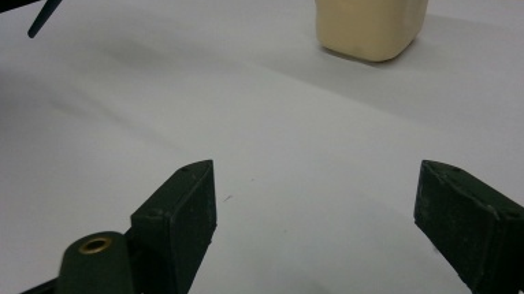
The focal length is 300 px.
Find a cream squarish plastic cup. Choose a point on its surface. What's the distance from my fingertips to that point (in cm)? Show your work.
Where the fingertips would meet: at (313, 177), depth: about 11.2 cm
Cream squarish plastic cup: at (367, 25), depth: about 23.9 cm
Ahead = object depth - fingertip depth = 23.9 - 11.2 = 12.7 cm
Right of the fingertips: about 5.4 cm
Down from the fingertips: about -11.5 cm
Distance = sqrt(ahead^2 + right^2 + down^2) = sqrt(12.7^2 + 5.4^2 + (-11.5)^2) = 18.0 cm
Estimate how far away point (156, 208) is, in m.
0.07
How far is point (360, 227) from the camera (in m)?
0.16
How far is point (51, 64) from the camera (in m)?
0.32
